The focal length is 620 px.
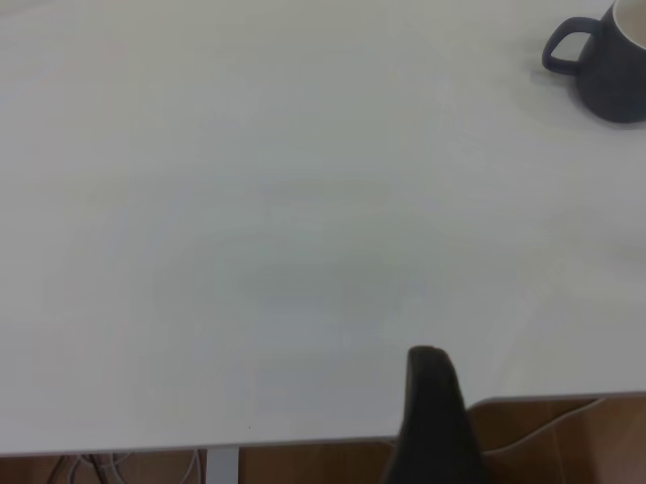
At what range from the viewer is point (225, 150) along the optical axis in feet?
1.812

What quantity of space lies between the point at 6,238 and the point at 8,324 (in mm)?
77

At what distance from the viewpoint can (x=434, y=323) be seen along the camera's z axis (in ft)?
1.563

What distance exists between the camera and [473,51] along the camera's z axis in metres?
0.598

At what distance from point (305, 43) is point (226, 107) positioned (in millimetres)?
105

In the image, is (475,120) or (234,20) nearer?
(475,120)

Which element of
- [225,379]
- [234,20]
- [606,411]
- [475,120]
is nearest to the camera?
[225,379]

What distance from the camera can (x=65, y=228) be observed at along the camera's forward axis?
521 millimetres

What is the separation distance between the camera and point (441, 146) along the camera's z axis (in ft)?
1.804

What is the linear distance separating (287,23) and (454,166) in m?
0.229

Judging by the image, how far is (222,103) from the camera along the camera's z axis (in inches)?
22.69

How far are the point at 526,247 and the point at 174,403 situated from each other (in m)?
0.300

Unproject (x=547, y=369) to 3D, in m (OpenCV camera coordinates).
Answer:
(0.160, 0.089, 0.459)

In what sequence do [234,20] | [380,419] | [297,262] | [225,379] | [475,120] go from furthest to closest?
[234,20]
[475,120]
[297,262]
[225,379]
[380,419]

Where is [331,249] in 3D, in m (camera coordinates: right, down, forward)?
(0.001, 0.000, 0.506)

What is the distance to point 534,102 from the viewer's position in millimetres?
569

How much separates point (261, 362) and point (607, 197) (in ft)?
1.040

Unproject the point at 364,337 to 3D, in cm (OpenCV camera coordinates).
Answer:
(2.7, 6.7, 47.3)

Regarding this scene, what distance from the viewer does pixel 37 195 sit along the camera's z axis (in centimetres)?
53.6

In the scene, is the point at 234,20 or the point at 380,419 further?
the point at 234,20

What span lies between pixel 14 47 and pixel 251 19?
0.234 meters

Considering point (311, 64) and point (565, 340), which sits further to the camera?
point (311, 64)

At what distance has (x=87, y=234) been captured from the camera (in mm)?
518
